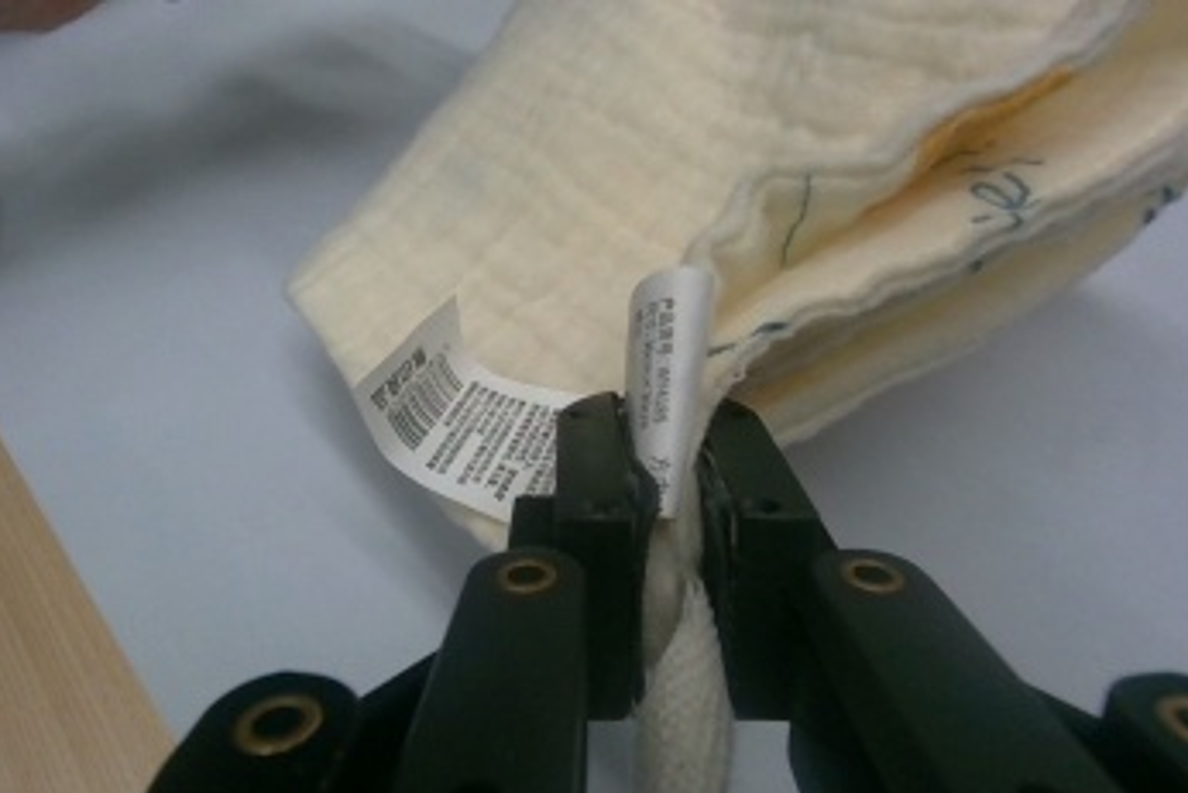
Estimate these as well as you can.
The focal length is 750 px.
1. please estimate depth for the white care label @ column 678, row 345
Close to 0.094 m.
